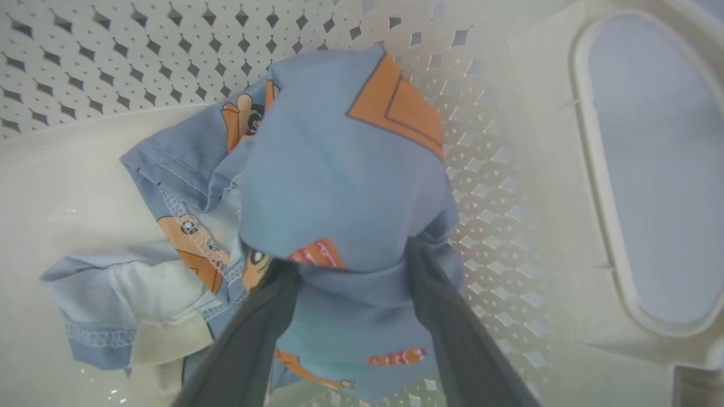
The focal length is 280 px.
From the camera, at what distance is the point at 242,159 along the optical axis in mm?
134

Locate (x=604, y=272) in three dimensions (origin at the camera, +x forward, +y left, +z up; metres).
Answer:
(0.097, -0.087, -0.026)

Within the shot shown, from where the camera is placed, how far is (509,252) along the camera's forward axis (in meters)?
0.124

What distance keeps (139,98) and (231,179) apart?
0.057 m

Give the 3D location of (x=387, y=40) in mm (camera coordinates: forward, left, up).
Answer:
(124, -12, 71)

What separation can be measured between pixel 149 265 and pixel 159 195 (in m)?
0.034

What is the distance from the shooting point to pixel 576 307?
0.342 ft

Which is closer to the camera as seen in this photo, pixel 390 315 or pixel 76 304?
pixel 390 315

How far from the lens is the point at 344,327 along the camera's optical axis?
0.087 metres

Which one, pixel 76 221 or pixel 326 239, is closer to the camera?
pixel 326 239

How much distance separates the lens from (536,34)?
0.305ft

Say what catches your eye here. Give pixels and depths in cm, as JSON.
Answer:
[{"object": "clothes", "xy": [339, 187], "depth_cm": 7.8}]

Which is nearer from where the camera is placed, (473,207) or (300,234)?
(300,234)

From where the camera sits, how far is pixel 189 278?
134 millimetres

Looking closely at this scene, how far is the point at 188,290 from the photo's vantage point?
133 mm

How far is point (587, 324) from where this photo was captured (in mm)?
101

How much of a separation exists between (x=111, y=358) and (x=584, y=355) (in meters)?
0.192

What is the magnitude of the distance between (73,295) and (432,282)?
0.495ft
